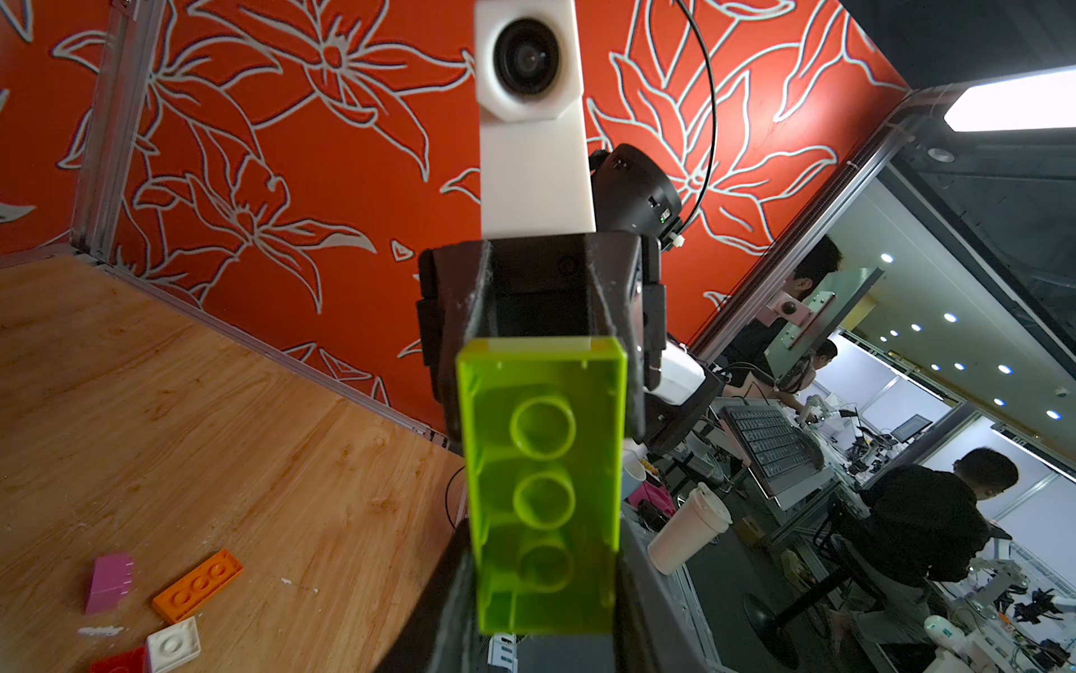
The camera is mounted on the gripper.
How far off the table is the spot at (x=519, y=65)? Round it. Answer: Its height is 53 centimetres.
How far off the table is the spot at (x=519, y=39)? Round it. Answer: It's 54 centimetres up.
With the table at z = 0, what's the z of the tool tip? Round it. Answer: I'd estimate 44 centimetres.
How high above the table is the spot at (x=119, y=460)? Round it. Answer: Its height is 0 centimetres.
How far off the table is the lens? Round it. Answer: It's 51 centimetres up.
